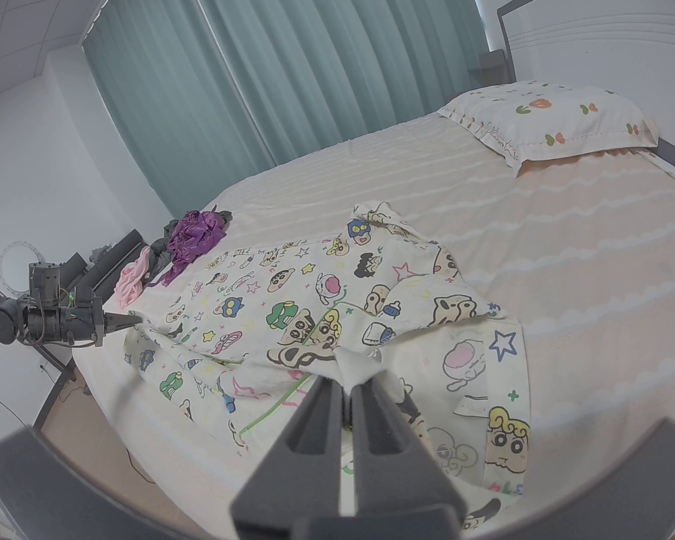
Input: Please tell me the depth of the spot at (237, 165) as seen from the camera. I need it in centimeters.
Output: 163.8cm
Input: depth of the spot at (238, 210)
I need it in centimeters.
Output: 88.1cm
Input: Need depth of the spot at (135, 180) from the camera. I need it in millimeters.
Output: 1909mm
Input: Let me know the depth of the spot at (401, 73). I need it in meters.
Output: 1.056m
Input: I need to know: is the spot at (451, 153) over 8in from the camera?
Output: Yes
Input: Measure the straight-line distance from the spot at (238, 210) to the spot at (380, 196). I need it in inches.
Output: 26.1in
